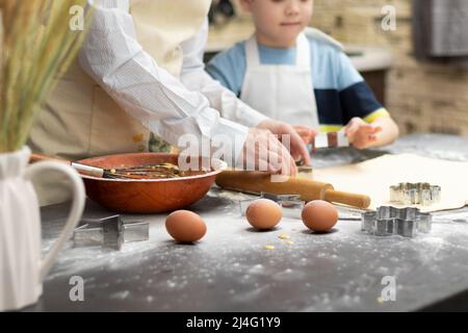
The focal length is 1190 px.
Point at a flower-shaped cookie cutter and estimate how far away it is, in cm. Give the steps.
Pixel: (396, 222)
Edges: (361, 221), (432, 222)
Size in pixels = sqrt((432 - 361)^2 + (222 - 221)^2) = 71 px
Actual size: about 10.0 cm
Depth = focal length * actual size / size in pixels = 1190 * 10.0 / 71 = 167.6 cm
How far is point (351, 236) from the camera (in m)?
1.663
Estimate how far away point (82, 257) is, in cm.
157.1
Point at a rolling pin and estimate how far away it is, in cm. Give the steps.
Pixel: (288, 187)
Edges: (216, 177), (369, 200)
Size in pixels = sqrt((369 - 216)^2 + (200 - 177)^2) = 155 px
Actual size: about 24.3 cm
Depth = focal length * actual size / size in pixels = 1190 * 24.3 / 155 = 186.6 cm
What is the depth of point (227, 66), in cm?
241.2
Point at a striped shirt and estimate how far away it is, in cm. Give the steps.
Pixel: (325, 80)
Edges: (216, 55), (387, 111)
Size in pixels = sqrt((387 - 216)^2 + (111 - 55)^2) = 180 px
Actual size: about 36.4 cm
Depth = focal length * actual size / size in pixels = 1190 * 36.4 / 180 = 240.6 cm
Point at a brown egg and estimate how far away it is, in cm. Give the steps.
Pixel: (185, 226)
Edges: (165, 221), (205, 232)
Size in pixels = sqrt((205 - 165)^2 + (232 - 221)^2) = 41 px
Actual size: about 5.6 cm
Depth = focal length * actual size / size in pixels = 1190 * 5.6 / 41 = 162.5 cm
